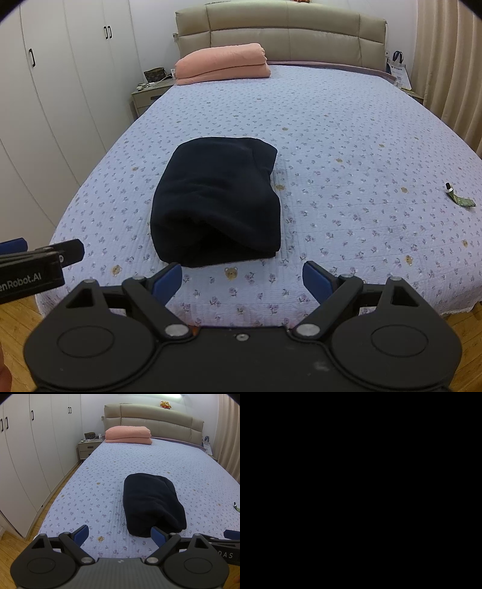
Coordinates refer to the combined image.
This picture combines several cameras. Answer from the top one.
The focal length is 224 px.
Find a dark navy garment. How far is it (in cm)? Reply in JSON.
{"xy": [218, 200], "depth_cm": 36.5}
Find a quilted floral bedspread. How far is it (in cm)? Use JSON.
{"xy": [346, 135], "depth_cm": 67.1}
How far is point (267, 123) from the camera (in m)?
0.744
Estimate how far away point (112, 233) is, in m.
0.431
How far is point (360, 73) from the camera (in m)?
1.494
